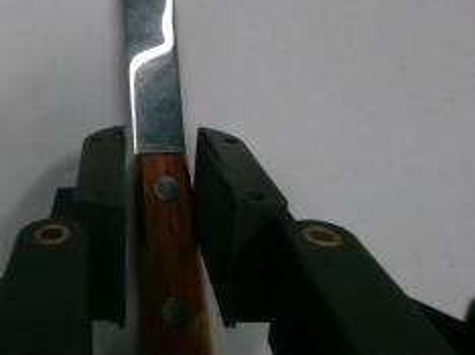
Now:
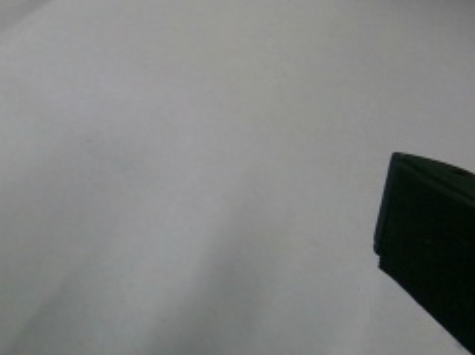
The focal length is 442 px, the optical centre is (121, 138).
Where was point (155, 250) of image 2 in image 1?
[218, 52]
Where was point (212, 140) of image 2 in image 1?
out of view
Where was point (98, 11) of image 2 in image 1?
out of view
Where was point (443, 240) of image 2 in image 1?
on the gripper
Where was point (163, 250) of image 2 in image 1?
[227, 52]
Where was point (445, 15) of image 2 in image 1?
out of view
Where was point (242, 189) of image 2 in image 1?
out of view
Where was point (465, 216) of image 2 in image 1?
on the gripper
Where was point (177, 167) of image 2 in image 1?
out of view
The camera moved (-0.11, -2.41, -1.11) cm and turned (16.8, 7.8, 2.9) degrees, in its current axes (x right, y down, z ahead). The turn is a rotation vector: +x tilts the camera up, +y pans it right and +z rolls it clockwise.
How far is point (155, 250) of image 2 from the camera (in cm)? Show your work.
In image 1: (218, 52)
Lens distortion: small
Without the rotation = (218, 52) rotated by (-16.8, -7.8, -2.9) degrees = (154, 180)
Shift in y = 180 - 250 = -70 px
Pixels from centre = 180 - 138 = 42 px
Depth = (focal length * move down - pixels from centre * move ahead) / shift = (442 * (-2.41) - 42 * (-1.11)) / (-70) = (-1065.22 - (-46.62)) / (-70) = -1018.6 / (-70) = 14.6 cm
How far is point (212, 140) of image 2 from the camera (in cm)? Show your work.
In image 1: out of view, so can't triangulate
Depth by eye ≈ 17.9 cm
